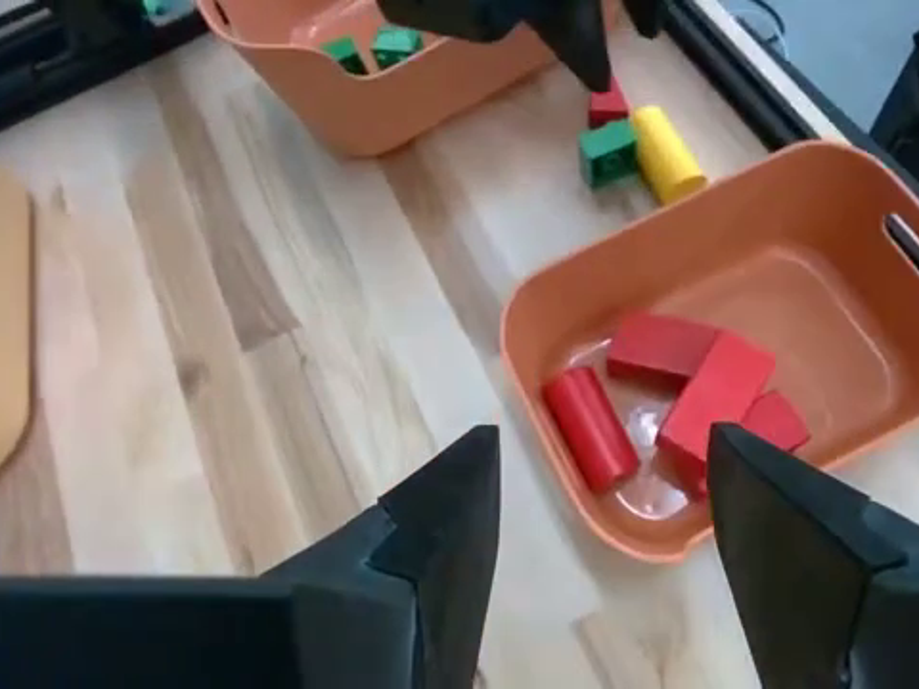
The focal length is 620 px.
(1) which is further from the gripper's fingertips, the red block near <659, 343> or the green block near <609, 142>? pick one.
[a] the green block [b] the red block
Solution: [a]
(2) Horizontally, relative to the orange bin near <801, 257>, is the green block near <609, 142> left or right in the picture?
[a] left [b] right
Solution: [a]
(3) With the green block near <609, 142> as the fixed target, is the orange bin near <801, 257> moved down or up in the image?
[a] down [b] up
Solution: [b]
